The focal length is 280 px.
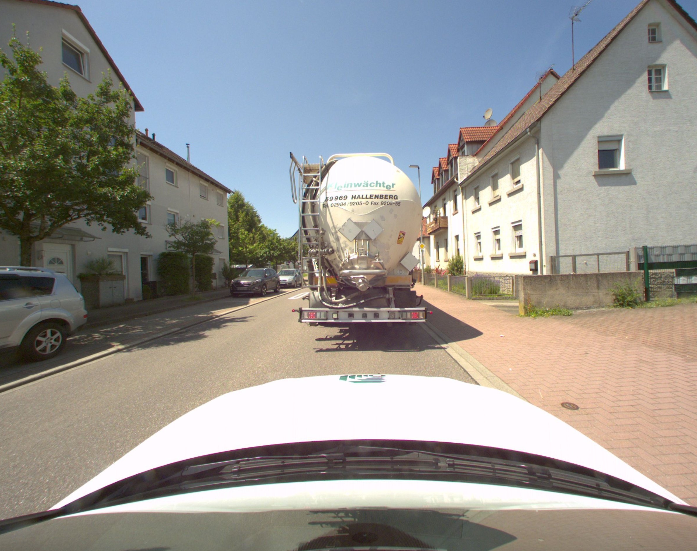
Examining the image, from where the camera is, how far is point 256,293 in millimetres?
16285

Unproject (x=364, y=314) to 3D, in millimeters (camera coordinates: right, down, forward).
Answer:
(295, 700, 5283)

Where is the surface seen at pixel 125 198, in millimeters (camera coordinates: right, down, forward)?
(-5718, -1951, 7444)

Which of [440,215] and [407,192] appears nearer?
[407,192]

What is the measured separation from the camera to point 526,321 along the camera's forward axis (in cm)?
663

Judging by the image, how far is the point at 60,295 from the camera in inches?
227

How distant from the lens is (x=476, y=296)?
11.7 meters

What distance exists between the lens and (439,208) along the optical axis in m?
25.0

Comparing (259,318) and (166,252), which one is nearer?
(259,318)

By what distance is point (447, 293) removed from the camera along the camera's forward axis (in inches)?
523

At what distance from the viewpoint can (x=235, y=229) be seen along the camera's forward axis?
39.8 m

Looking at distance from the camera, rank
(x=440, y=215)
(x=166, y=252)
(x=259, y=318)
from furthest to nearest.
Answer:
(x=440, y=215), (x=166, y=252), (x=259, y=318)

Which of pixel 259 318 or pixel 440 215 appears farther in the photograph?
pixel 440 215

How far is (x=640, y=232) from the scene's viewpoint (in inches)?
411

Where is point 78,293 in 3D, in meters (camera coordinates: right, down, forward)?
(-5.56, 0.36, 6.08)

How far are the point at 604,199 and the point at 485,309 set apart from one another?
6925 mm

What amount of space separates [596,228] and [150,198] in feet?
51.4

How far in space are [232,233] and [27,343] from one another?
121ft

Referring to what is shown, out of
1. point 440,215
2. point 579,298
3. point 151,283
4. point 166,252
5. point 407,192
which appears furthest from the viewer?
point 440,215

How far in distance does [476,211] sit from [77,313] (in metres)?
18.1

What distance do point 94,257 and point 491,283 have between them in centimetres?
1703

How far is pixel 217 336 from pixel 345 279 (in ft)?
11.7

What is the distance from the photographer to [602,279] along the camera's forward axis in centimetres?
722
